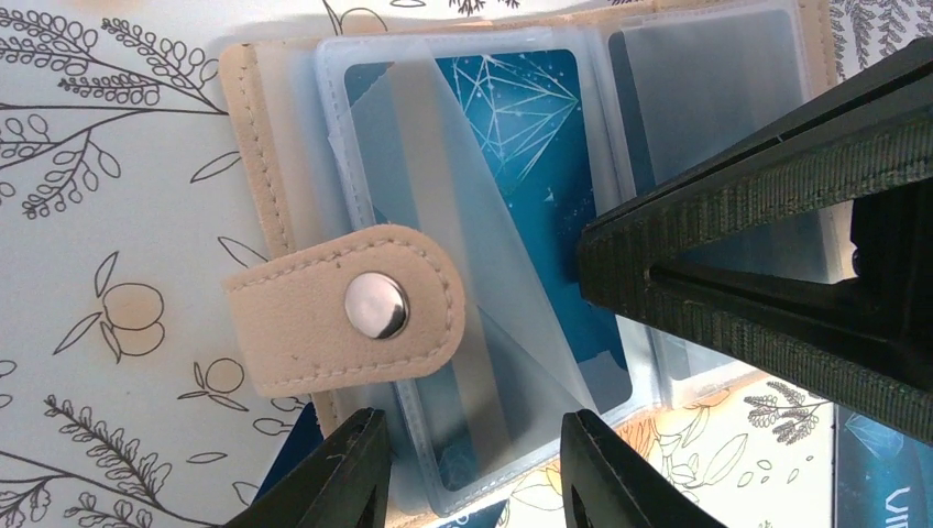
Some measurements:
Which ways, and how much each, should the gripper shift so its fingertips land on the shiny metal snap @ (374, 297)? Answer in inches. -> The move is 0.6 inches left, 1.5 inches up and 0.6 inches back.
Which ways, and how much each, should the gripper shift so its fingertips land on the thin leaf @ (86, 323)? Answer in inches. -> The move is 2.7 inches left, 1.0 inches up and 0.1 inches back.
